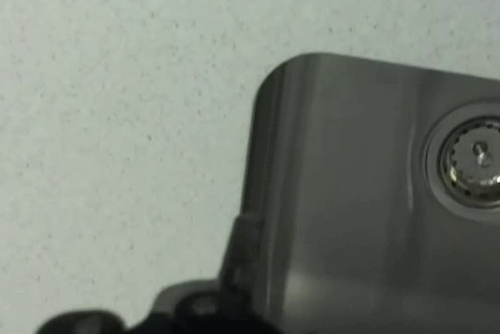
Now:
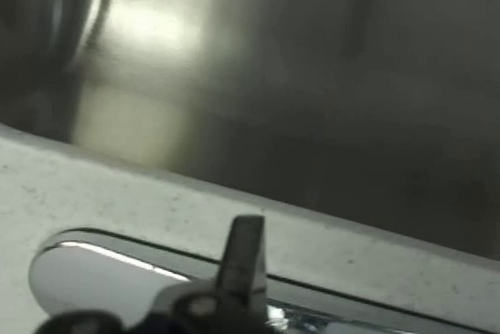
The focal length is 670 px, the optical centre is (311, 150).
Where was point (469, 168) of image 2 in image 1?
out of view
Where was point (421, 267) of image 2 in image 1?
out of view
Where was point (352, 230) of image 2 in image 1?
out of view
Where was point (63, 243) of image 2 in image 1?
out of view
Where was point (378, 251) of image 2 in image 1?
out of view
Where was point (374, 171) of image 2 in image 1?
out of view
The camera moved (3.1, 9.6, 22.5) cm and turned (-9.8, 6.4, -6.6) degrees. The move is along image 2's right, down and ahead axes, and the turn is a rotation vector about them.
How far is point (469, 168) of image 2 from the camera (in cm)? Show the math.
Same point in image 1: out of view, so can't triangulate
Depth ≈ 43.9 cm
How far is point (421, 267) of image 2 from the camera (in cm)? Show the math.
Same point in image 1: out of view, so can't triangulate
Depth ≈ 31.7 cm
